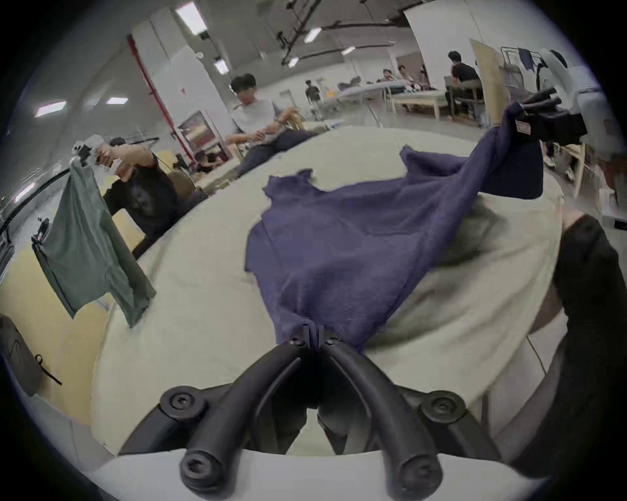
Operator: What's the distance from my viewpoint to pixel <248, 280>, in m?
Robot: 0.328
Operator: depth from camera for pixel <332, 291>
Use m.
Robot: 0.219
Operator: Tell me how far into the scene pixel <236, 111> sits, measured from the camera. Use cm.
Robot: 118.6
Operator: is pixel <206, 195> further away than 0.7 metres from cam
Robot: Yep
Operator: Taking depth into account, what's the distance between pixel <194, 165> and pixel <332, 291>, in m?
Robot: 3.507
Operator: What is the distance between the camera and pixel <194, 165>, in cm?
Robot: 258.3
